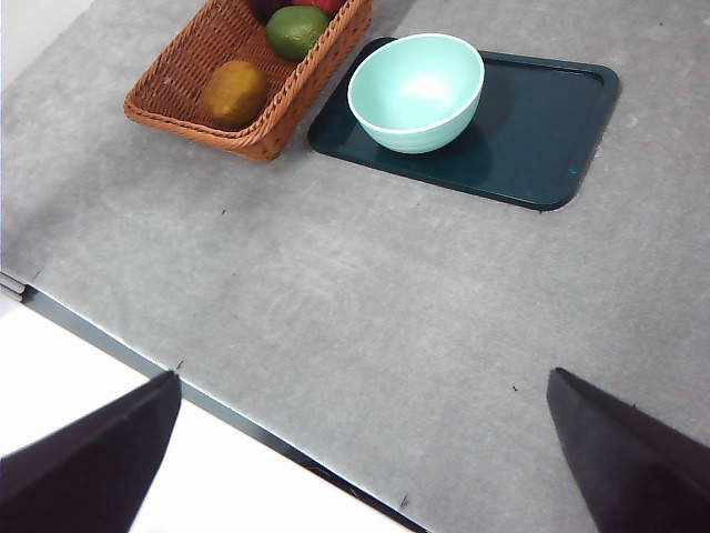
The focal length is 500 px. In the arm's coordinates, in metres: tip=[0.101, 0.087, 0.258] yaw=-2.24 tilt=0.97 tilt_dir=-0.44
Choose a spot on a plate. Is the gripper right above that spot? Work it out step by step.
Plate: pixel (534, 122)
Spot straight below the gripper: (480, 508)
Gap right in the picture: about 0.083 m
Gap up in the picture: about 0.312 m
Picture right, in the arm's axes = (cos(yaw), sin(yaw)) = (cos(-2.24), sin(-2.24)) = (-0.620, -0.784)
Picture up, in the arm's axes = (-sin(yaw), cos(yaw)) = (0.784, -0.620)
Move = gap right * picture right + gap up * picture up = 0.083 * (-0.620, -0.784) + 0.312 * (0.784, -0.620) = (0.193, -0.259) m
Goal = tip + move = (0.101, 0.087) + (0.193, -0.259) = (0.294, -0.172) m
Length of the move = sqrt(0.193^2 + (-0.259)^2) = 0.323 m
Lined up (within 0.02 m)? 0.323 >= 0.02, so no
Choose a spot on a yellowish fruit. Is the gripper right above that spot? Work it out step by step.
Yellowish fruit: pixel (234, 93)
Spot straight below the gripper: (480, 508)
Gap right in the picture: about -0.190 m
Gap up in the picture: about 0.367 m
Picture right, in the arm's axes = (cos(yaw), sin(yaw)) = (cos(-2.24), sin(-2.24)) = (-0.620, -0.784)
Picture up, in the arm's axes = (-sin(yaw), cos(yaw)) = (0.784, -0.620)
Move = gap right * picture right + gap up * picture up = -0.190 * (-0.620, -0.784) + 0.367 * (0.784, -0.620) = (0.406, -0.079) m
Goal = tip + move = (0.101, 0.087) + (0.406, -0.079) = (0.507, 0.008) m
Length of the move = sqrt(0.406^2 + (-0.079)^2) = 0.414 m
Lined up (within 0.02 m)? 0.414 >= 0.02, so no
